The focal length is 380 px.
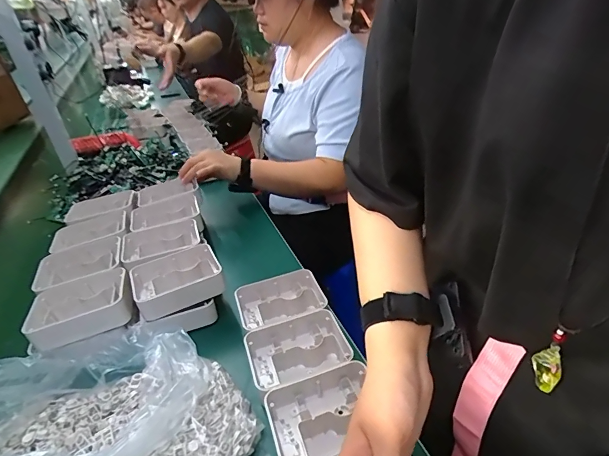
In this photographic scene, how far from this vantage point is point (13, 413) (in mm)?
436

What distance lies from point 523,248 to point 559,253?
0.019 m

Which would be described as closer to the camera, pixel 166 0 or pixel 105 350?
pixel 105 350

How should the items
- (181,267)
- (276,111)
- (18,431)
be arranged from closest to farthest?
(18,431) → (181,267) → (276,111)

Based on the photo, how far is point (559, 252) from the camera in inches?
7.73

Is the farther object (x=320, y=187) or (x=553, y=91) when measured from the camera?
(x=320, y=187)

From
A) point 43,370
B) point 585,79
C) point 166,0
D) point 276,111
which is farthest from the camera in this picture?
point 166,0

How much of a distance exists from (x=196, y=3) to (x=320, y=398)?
1.577 m

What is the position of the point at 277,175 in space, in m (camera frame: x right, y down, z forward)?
(-0.061, -0.118, 0.852)

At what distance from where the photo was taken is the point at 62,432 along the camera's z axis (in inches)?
17.43

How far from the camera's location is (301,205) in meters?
1.093

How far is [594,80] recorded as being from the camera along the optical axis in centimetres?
16.4

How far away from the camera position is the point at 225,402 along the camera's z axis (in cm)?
44.9

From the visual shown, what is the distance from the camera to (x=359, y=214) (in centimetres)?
36.6

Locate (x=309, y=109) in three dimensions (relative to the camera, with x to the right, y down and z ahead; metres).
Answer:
(0.012, -0.282, 0.895)

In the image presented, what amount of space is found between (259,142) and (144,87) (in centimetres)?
63.0

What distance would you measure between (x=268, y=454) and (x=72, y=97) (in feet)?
7.241

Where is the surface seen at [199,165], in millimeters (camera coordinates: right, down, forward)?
(-220, -131, 793)

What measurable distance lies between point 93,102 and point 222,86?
1044 mm

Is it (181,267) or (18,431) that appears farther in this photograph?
(181,267)

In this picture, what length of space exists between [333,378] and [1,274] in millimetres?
834

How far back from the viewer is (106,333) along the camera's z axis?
0.522 metres

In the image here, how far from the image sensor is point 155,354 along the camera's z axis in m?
0.452
